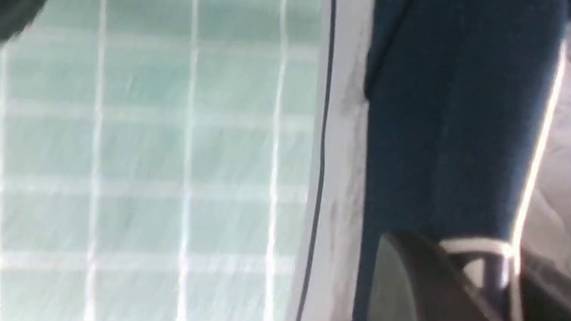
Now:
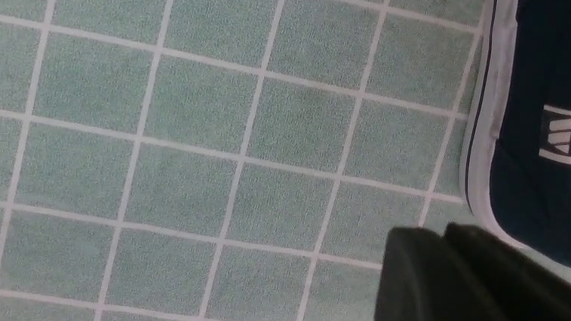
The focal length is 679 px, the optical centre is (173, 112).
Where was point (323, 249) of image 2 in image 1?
out of view
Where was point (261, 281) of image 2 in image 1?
out of view
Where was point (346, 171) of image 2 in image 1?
out of view
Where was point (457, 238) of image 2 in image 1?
on the gripper
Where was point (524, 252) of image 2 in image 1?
out of view
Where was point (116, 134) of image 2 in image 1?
out of view
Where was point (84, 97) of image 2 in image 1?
out of view
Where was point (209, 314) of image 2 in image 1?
out of view
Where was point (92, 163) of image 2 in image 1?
out of view
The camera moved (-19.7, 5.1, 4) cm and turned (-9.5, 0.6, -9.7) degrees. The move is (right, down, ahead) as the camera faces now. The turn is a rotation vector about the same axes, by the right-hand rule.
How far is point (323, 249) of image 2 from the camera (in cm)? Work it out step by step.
In image 1: out of view, so can't triangulate
Depth ~ 32.5 cm
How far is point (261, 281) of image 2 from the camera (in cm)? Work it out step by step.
In image 1: out of view, so can't triangulate
Depth ~ 32.3 cm
